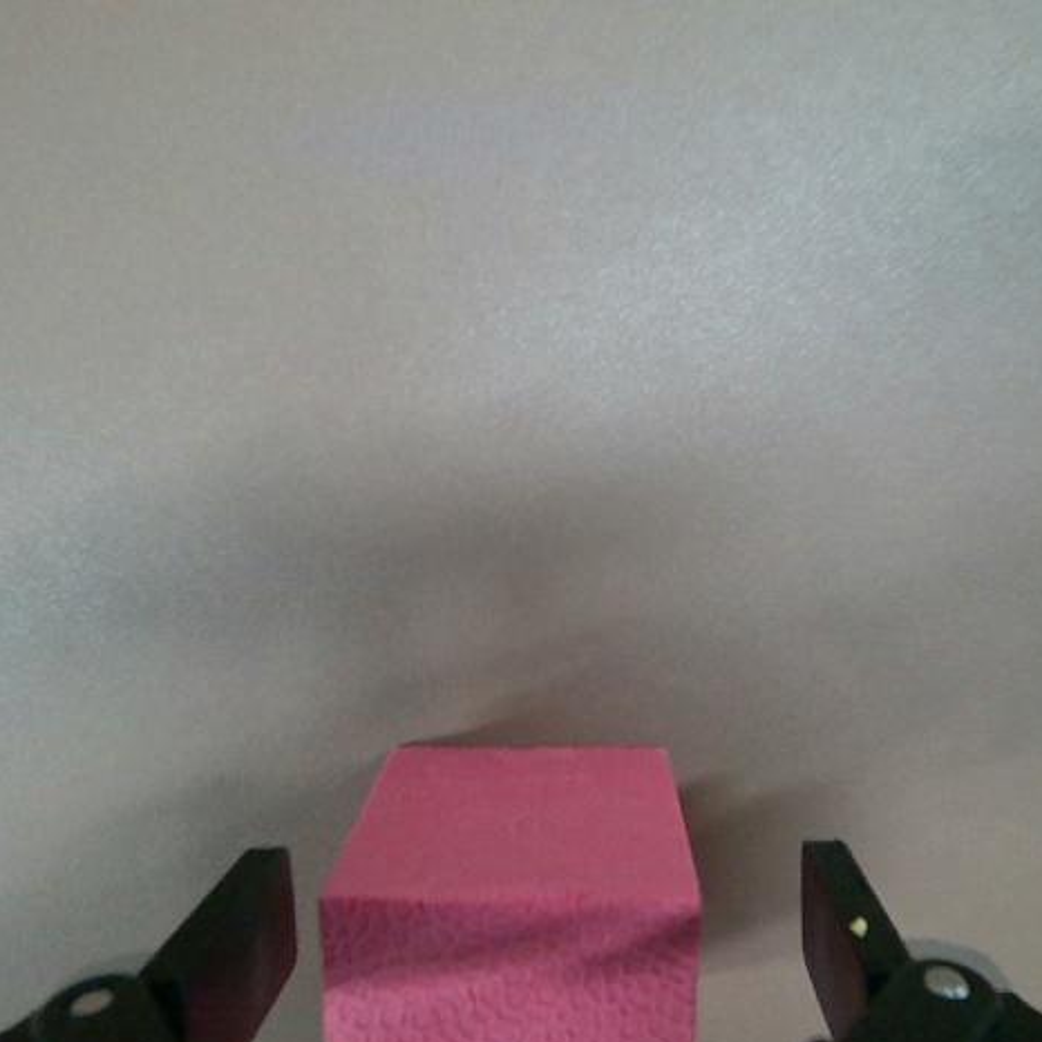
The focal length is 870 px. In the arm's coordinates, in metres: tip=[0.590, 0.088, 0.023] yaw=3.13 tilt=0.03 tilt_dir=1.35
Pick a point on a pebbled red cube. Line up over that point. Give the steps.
Pebbled red cube: at (515, 897)
Going straight down, the gripper lands at: (549, 855)
Error right in the image ≈ -0.002 m
Error up in the image ≈ 0.011 m, after correcting for the viewing angle (in raw pixels, the point is below the landing spot)
Image right, in the arm's axes = (cos(yaw), sin(yaw)) = (cos(3.13), sin(3.13)) = (-1.000, 0.012)
Image up, in the arm's axes = (-sin(yaw), cos(yaw)) = (-0.012, -1.000)
Move = error right × image right + error up × image up = -0.002 × (-1.000, 0.012) + 0.011 × (-0.012, -1.000) = (0.002, -0.011) m
Target = tip + move = (0.590, 0.088) + (0.002, -0.011) = (0.592, 0.077) m
Distance to move = √(0.002² + (-0.011)²) = 0.011 m
Lined up before the move (within 0.02 m)? 0.011 < 0.02, so yes
